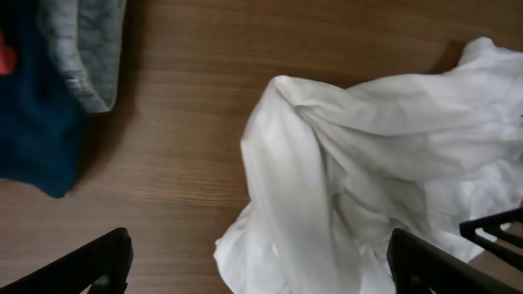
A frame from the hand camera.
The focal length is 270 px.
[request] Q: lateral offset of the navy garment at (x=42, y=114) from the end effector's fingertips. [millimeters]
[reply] From here, 165 millimeters to the left.
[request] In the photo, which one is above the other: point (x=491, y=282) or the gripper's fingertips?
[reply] In the photo, the gripper's fingertips are above point (x=491, y=282).
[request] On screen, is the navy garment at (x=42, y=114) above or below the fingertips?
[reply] The navy garment at (x=42, y=114) appears above the fingertips in the camera image.
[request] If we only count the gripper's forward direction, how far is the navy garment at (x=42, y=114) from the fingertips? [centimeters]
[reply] I'd say 11.7 centimeters.
